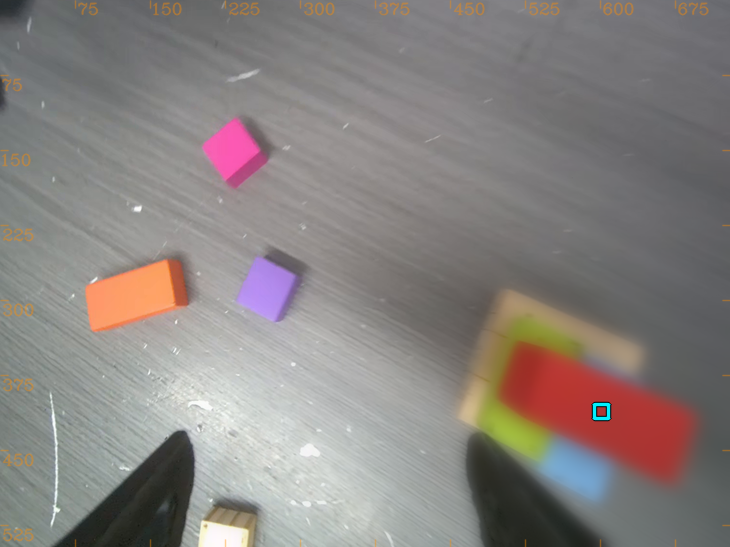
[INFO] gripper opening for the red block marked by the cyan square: 28 mm.
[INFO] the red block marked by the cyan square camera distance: 128 mm.
